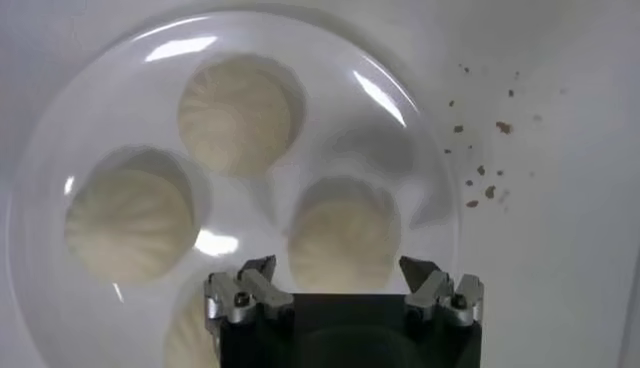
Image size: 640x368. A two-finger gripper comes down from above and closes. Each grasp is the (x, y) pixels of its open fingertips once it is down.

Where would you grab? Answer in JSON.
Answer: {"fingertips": [[103, 165], [169, 277]]}

